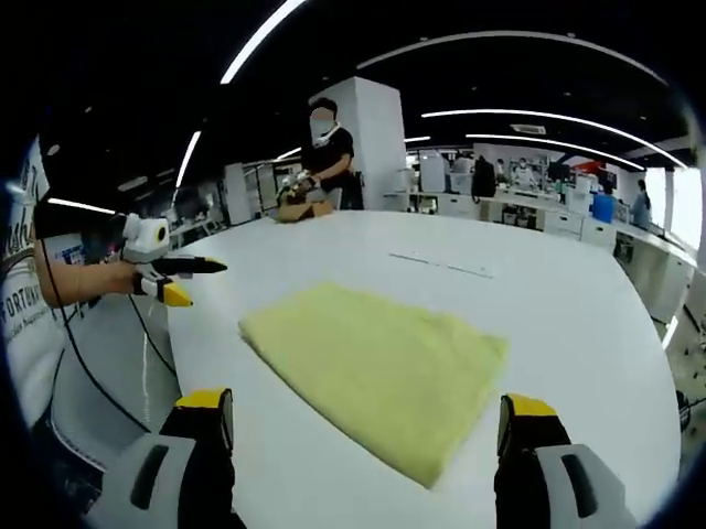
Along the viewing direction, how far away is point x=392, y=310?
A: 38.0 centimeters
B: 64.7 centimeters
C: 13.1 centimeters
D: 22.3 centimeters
A: 38.0 centimeters

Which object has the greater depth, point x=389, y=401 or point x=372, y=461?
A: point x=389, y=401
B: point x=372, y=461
A: point x=389, y=401

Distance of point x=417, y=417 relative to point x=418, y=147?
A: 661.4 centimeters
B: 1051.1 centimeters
A: 661.4 centimeters

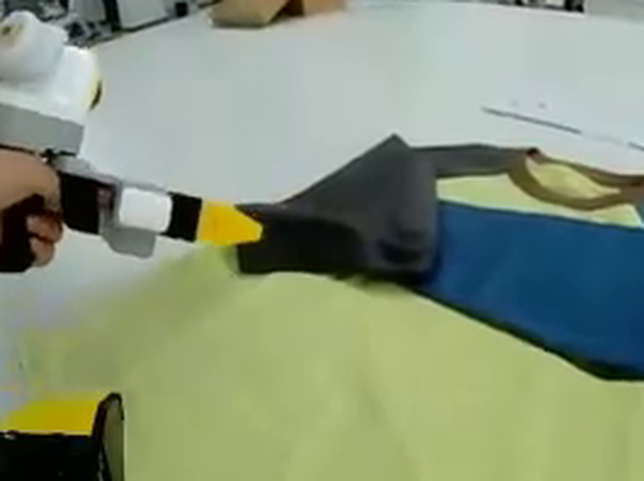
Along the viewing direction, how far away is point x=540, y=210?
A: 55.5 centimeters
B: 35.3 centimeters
B: 35.3 centimeters

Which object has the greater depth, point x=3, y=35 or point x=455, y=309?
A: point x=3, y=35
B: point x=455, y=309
B: point x=455, y=309

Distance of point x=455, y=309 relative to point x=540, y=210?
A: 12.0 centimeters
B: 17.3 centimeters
A: 12.0 centimeters

